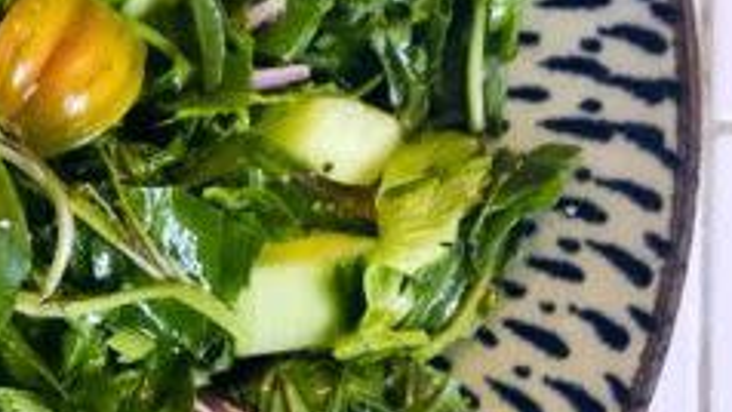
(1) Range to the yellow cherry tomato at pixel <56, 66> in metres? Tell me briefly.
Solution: Looks like 0.420 meters.
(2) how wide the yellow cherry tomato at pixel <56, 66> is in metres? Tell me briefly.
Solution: Somewhere near 0.024 meters.
